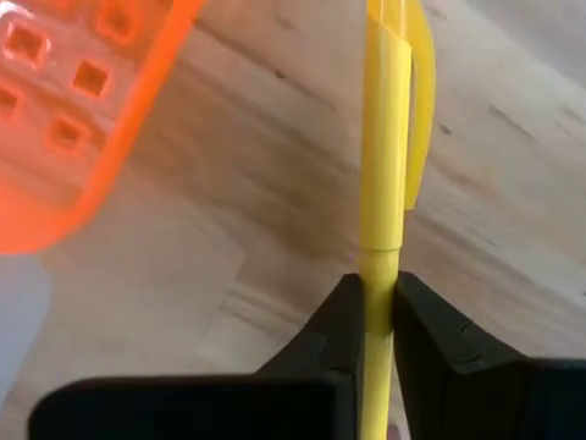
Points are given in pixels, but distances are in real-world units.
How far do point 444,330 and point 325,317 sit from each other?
22 millimetres

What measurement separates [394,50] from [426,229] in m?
0.059

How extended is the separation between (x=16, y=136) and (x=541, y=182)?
16.1cm

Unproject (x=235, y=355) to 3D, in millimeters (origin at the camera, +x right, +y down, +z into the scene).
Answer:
(-19, 45, 134)

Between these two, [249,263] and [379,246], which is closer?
[379,246]

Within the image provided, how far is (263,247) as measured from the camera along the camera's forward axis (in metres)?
0.128

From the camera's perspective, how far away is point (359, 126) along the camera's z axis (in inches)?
4.79

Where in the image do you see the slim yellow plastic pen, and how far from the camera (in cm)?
(385, 135), 9.6 cm

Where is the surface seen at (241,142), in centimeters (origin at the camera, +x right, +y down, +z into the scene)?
(-1.5, -2.4, 12.3)

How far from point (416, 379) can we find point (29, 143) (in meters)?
0.120

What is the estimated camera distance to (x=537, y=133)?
0.122m

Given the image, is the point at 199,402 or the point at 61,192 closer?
the point at 199,402

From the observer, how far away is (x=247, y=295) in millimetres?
131

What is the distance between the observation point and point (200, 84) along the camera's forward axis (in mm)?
120

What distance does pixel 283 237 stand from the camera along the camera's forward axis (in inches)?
5.04

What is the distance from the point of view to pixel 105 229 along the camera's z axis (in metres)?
0.128

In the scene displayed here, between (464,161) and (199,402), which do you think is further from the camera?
(464,161)

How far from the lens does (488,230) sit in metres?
0.127
